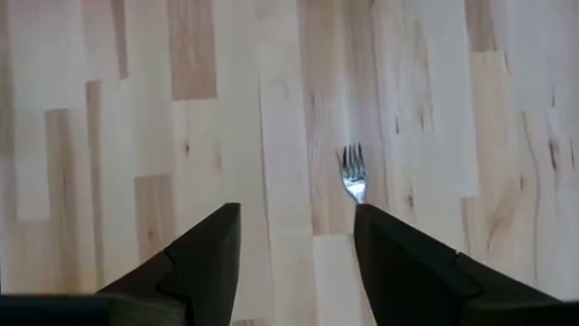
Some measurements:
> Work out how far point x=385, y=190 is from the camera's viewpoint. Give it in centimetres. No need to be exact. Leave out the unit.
40
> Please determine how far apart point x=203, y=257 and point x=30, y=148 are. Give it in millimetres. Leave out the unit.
391
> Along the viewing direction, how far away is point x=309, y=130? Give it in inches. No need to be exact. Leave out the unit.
16
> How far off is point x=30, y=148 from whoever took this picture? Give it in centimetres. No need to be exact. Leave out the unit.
37
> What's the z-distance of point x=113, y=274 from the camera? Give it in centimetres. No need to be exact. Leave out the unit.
38
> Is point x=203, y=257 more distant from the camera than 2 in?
Yes
